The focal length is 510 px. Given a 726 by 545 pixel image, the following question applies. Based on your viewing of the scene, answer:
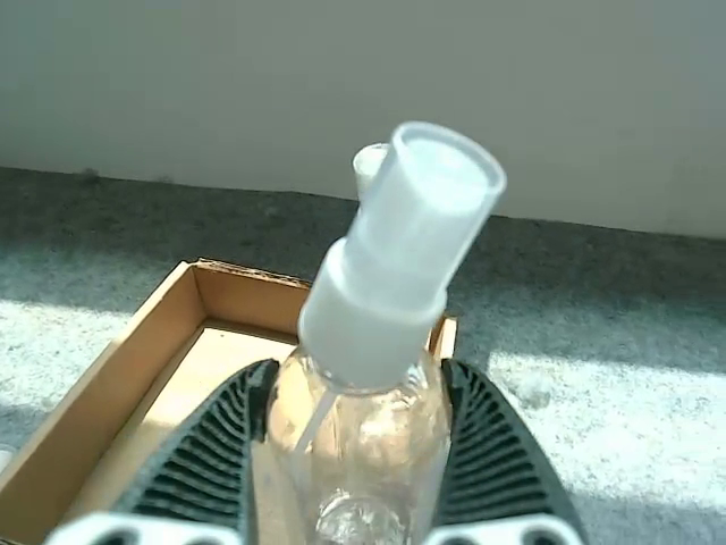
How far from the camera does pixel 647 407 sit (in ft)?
0.922

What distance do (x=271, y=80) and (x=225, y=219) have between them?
0.352ft

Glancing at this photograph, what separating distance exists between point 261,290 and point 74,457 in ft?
0.381

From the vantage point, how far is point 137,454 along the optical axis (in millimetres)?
238

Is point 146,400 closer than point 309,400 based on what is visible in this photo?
No

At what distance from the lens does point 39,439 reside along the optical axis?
0.644ft

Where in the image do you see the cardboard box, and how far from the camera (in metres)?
(103, 397), 0.230 metres

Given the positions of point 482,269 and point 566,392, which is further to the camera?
point 482,269

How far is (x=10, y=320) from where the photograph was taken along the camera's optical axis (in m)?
0.298

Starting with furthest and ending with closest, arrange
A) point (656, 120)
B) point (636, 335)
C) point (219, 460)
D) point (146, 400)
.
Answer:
point (656, 120)
point (636, 335)
point (146, 400)
point (219, 460)

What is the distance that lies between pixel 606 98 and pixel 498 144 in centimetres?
7.6

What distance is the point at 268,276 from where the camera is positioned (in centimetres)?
28.3

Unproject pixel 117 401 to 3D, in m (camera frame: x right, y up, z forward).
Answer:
(-0.121, -0.060, 0.240)

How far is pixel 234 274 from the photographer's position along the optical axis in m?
0.284

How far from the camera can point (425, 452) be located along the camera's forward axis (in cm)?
11.1

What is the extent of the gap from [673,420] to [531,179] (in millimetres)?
196

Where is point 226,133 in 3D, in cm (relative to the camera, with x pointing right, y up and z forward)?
(-11.5, 10.7, 39.2)

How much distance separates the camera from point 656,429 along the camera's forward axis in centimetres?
27.0

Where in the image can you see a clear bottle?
(363,387)
